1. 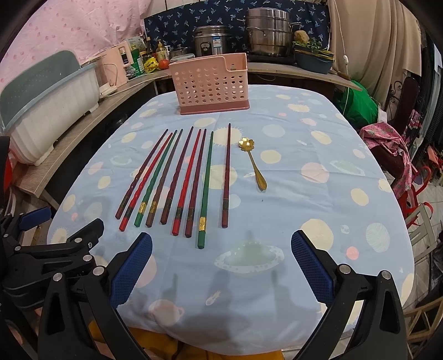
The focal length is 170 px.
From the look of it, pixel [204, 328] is 129 mm from the camera.
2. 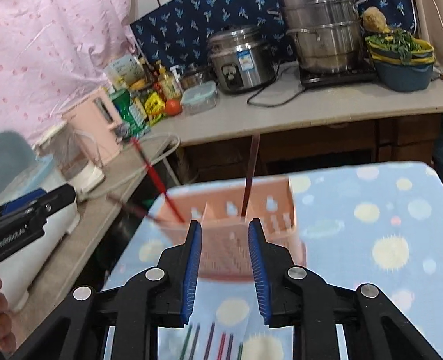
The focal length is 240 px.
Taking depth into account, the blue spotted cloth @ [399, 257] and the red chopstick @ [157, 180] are 384 mm apart.
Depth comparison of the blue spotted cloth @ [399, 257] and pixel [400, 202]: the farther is pixel [400, 202].
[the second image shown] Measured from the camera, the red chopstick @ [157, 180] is 347 mm away.
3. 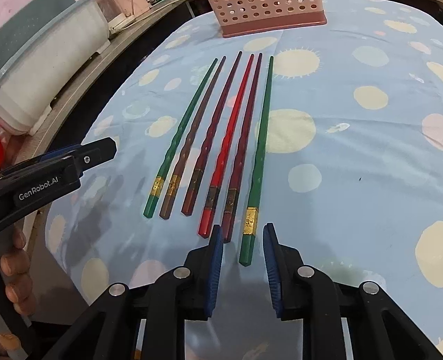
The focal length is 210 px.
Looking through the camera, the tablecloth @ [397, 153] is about 124 mm away.
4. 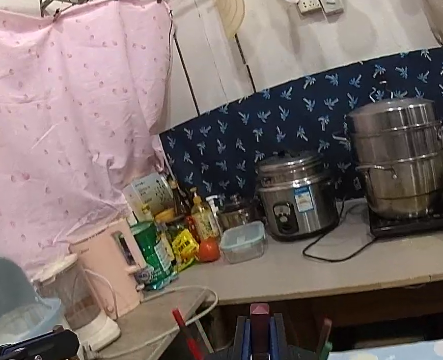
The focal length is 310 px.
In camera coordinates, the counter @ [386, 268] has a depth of 645 mm.
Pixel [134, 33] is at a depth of 1257 mm.
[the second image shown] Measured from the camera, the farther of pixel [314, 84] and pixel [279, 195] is pixel [314, 84].
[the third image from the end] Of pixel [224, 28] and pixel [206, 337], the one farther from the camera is pixel [224, 28].
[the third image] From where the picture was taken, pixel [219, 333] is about 117 mm away.
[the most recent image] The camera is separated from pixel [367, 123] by 778 mm.
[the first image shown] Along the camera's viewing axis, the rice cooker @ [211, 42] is 772 mm out.
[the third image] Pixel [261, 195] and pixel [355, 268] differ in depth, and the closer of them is pixel [355, 268].
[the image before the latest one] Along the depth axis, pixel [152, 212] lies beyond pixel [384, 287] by 97 mm.
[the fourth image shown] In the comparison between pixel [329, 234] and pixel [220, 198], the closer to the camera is pixel [329, 234].
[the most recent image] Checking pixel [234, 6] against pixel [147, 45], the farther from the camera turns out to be pixel [147, 45].
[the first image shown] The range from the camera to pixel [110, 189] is 270 mm.
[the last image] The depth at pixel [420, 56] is 935 mm.
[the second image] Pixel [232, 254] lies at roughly 320 mm from the camera.
